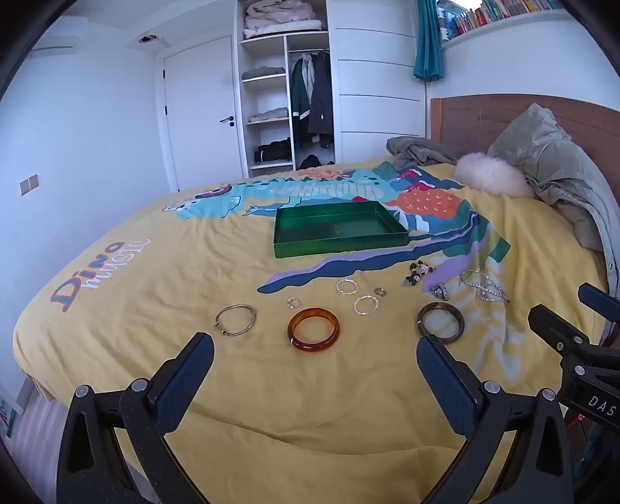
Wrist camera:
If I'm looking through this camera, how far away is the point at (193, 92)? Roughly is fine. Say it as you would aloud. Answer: one hundred seventy-five centimetres
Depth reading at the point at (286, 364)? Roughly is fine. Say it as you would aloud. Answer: twenty-nine centimetres
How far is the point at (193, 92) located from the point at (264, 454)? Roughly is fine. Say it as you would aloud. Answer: two hundred seventy-nine centimetres
